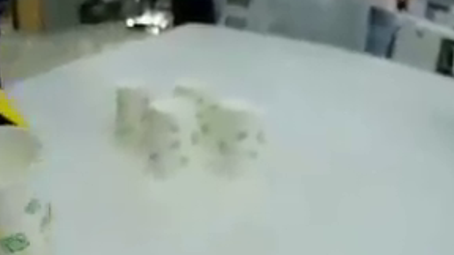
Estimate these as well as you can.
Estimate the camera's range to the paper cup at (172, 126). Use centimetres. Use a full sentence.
From the lens, the paper cup at (172, 126) is about 36.3 centimetres away.
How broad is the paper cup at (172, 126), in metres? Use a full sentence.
The width of the paper cup at (172, 126) is 0.066 metres.
